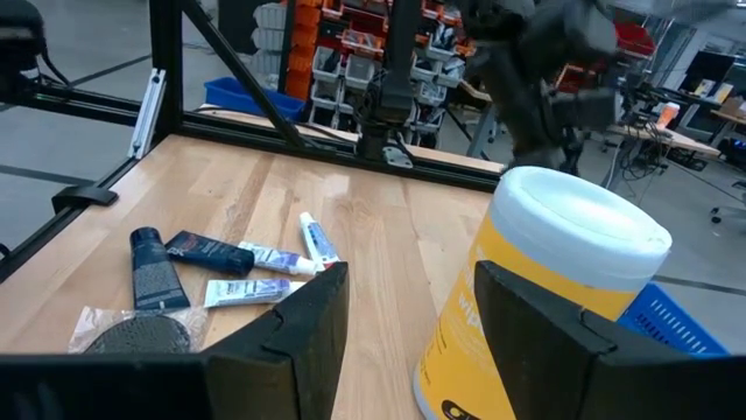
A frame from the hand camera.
1. Gripper-to-grey packet alignment offset, please. I need it in cm.
left by 21.0 centimetres, down by 15.0 centimetres
2. How deep is the dark bottle relative to the fingertips, in the gripper's pointing direction? I need it in cm.
22.8 centimetres
3. Is the dark sachet within a radius of 26 centimetres around the gripper fingertips?
nope
